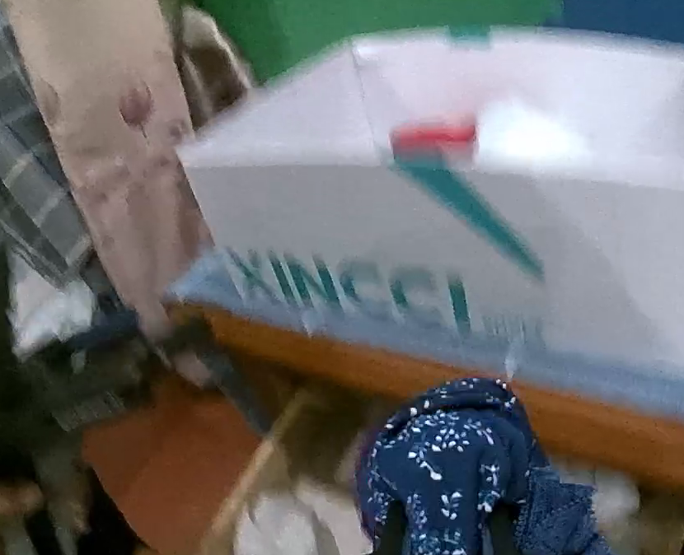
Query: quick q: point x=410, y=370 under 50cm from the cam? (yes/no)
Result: yes
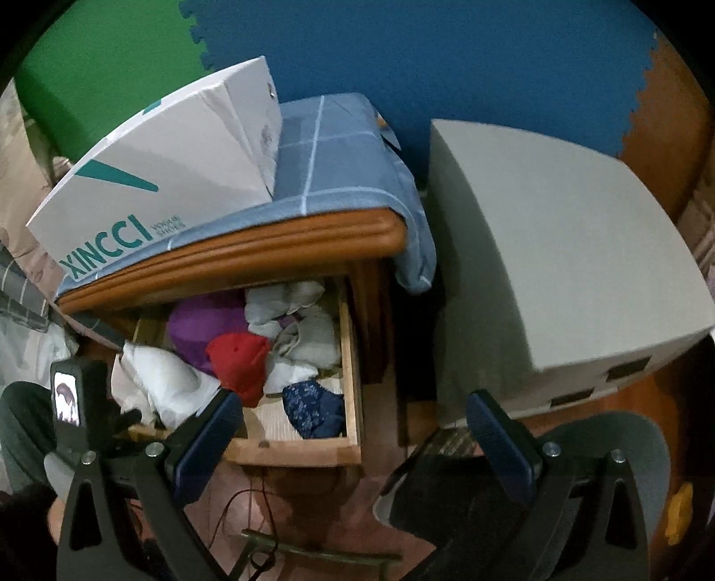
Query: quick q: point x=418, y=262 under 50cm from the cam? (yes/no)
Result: yes
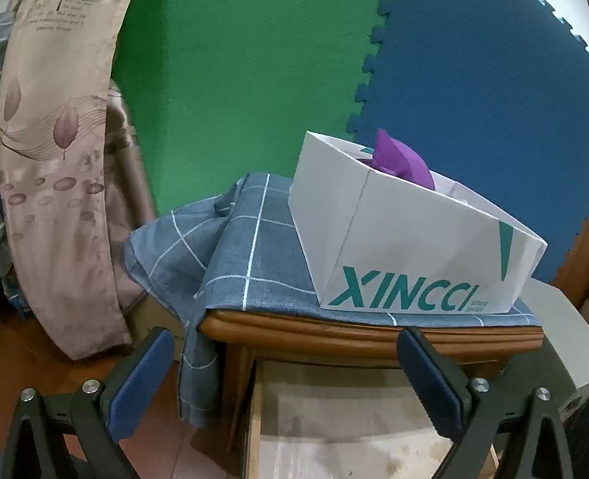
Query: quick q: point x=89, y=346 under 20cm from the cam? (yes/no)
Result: no
